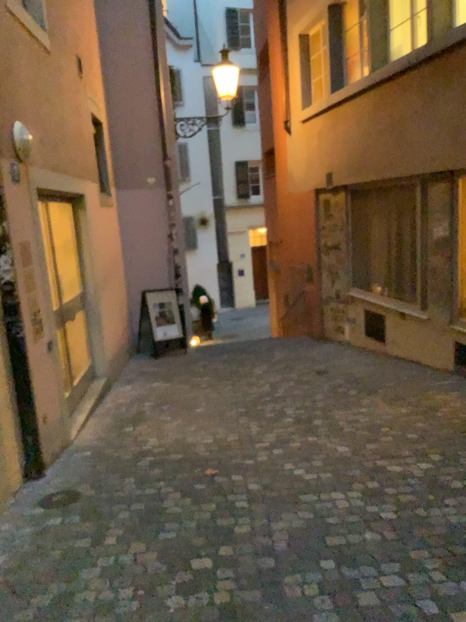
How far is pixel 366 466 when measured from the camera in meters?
3.44

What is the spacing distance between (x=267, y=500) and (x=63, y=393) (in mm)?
2268

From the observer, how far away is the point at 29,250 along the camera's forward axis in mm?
3873

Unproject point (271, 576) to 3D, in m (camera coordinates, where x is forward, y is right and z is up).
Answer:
(2.28, 0.18, -1.19)

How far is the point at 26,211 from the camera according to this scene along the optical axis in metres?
3.88

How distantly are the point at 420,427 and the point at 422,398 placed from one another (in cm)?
77

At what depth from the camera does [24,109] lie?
4082 millimetres

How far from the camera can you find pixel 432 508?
2.83m

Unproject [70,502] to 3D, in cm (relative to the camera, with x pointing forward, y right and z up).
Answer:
(317, -99, -121)

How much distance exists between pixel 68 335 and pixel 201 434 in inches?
62.6

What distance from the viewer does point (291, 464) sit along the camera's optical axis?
141 inches

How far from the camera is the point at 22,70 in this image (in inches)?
156

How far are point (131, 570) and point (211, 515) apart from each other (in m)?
0.61

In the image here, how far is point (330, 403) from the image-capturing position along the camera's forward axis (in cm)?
499

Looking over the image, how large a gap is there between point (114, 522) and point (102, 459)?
1094 mm

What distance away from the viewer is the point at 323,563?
7.72 feet

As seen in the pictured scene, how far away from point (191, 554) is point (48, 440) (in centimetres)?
192

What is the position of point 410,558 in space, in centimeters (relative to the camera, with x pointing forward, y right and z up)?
(235, 81, -115)
